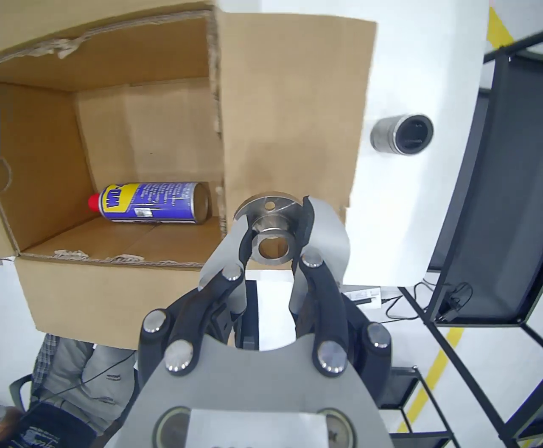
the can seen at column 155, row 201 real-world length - 20.1 cm
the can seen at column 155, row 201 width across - 6.2 cm
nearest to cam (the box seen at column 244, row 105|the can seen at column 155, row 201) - the box
